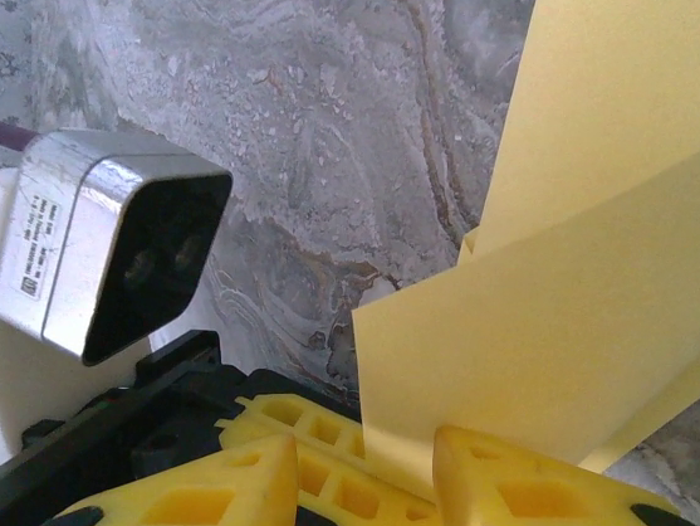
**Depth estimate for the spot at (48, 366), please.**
11.4cm

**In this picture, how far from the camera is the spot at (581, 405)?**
7.9cm

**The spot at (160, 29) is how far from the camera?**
25.5cm

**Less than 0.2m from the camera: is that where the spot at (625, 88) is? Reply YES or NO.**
YES

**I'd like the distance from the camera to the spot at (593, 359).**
7.7cm

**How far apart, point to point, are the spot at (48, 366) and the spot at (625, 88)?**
13.4cm

